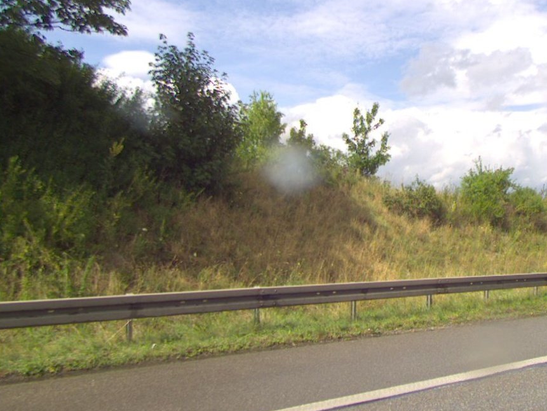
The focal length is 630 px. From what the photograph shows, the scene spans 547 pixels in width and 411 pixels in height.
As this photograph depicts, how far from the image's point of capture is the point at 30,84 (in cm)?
1474

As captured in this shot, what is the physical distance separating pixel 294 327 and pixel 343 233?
8.49 meters

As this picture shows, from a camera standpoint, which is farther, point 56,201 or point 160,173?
point 160,173

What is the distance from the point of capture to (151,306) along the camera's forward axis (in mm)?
8452

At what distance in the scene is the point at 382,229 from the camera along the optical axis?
19765 millimetres

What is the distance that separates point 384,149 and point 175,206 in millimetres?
13763

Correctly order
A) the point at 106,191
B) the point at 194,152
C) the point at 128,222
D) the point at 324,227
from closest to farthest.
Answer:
the point at 128,222 < the point at 106,191 < the point at 194,152 < the point at 324,227

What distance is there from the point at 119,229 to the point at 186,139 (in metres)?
2.93

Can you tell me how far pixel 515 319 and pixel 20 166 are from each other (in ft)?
32.6

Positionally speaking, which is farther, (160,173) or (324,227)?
(324,227)

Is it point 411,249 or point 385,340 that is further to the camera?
point 411,249

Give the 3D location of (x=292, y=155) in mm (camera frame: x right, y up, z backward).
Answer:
(735, 1694, -22585)

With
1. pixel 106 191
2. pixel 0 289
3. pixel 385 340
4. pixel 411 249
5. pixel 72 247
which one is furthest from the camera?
pixel 411 249

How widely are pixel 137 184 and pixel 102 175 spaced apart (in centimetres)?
74

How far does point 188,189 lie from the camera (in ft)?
51.9

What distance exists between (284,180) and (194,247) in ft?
21.2

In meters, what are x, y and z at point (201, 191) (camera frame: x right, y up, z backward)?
(-1.71, 0.31, -15.83)

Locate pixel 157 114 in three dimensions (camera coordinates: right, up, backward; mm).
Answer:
(-2594, 1994, -15193)

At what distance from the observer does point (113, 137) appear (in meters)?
15.3

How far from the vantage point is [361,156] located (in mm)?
26089

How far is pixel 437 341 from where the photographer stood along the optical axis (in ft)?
29.1

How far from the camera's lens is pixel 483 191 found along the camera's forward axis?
25.8 m

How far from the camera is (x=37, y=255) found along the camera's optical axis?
11469mm
